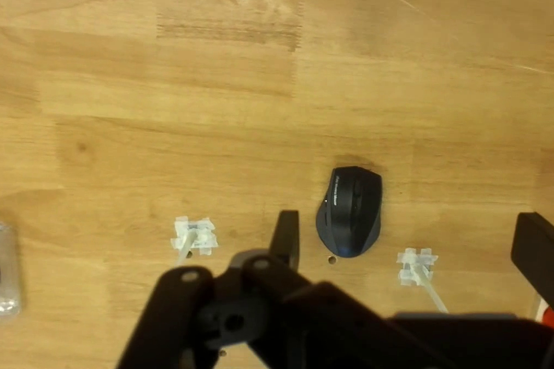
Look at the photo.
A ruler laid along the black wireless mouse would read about 10.0 cm.
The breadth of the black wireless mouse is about 6.5 cm.
